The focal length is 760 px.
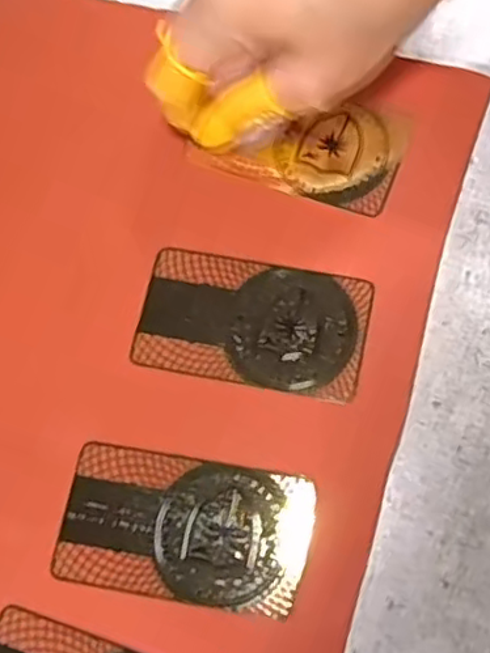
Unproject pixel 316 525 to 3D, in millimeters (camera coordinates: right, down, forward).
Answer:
(26, 70, 266)

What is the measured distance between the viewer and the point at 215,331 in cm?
29.3

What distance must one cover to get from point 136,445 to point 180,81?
0.133 meters

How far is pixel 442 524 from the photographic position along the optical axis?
0.876ft

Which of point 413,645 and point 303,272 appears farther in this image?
point 303,272

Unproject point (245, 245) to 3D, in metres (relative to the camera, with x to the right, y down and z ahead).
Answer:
(0.001, -0.032, 0.300)

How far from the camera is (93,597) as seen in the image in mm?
267

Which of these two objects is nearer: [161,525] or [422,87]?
[161,525]

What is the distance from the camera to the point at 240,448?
0.275 m

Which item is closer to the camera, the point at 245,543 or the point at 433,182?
the point at 245,543

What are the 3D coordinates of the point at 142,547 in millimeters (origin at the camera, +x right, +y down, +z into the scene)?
(-35, 77, 271)

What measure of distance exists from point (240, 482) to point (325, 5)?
6.56 inches

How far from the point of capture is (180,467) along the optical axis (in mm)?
277

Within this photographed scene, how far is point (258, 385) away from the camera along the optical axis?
0.928ft

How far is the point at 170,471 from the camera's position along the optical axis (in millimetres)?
277

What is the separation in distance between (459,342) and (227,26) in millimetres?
141

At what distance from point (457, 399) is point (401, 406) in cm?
2.1

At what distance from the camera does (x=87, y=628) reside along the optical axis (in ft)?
0.866

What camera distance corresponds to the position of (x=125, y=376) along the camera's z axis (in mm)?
291

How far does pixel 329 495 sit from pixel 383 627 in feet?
0.158
